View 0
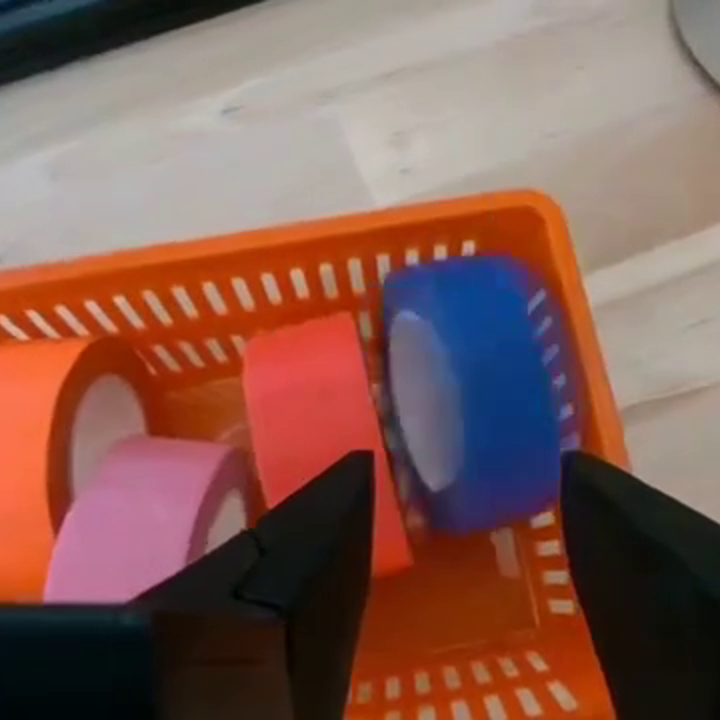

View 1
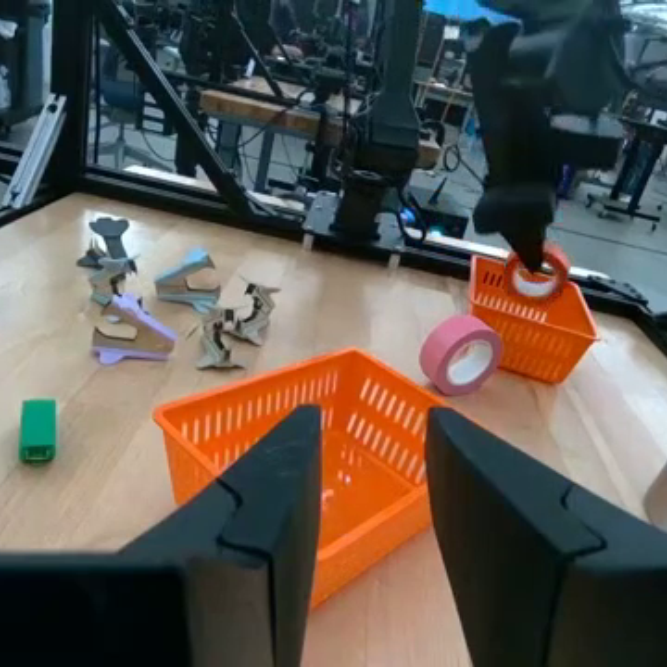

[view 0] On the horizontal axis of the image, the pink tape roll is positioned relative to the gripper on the left.
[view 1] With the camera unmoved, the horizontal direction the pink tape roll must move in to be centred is left.
